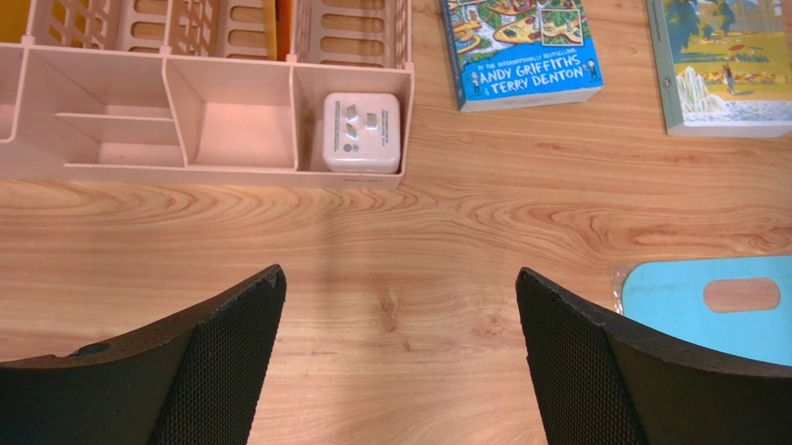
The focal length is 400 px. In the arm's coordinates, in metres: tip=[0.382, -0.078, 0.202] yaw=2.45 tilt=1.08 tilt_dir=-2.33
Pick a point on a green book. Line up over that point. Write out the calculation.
Green book: pixel (721, 56)
Where the gripper would land: (373, 294)
Error right in the image ≈ 0.337 m
Error up in the image ≈ 0.236 m
Image right, in the arm's axes = (cos(yaw), sin(yaw)) = (cos(2.45), sin(2.45)) = (-0.770, 0.638)
Image up, in the arm's axes = (-sin(yaw), cos(yaw)) = (-0.638, -0.770)
Move = error right · image right + error up · image up = 0.337 · (-0.770, 0.638) + 0.236 · (-0.638, -0.770) = (-0.410, 0.033) m
Goal = tip + move = (0.382, -0.078) + (-0.410, 0.033) = (-0.028, -0.045) m
Length of the move = √((-0.410)² + 0.033²) = 0.411 m
Lined up before moving (within 0.02 m)? 0.411 ≥ 0.02, so no
